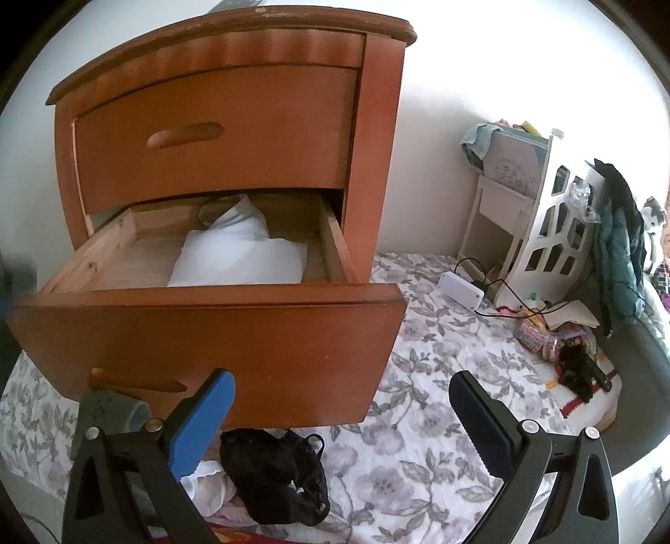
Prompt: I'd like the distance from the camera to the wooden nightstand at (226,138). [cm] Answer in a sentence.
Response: Relative to the camera, the wooden nightstand at (226,138) sits at a depth of 21.8 cm.

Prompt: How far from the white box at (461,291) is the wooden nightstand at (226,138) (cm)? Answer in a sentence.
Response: The Euclidean distance from the wooden nightstand at (226,138) to the white box at (461,291) measures 54.8 cm.

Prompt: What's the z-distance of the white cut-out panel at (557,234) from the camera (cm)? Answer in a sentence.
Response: Measured from the camera, the white cut-out panel at (557,234) is 49.1 cm away.

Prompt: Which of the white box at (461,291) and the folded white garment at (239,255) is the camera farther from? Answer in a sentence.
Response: Of the white box at (461,291) and the folded white garment at (239,255), the more remote from the camera is the white box.

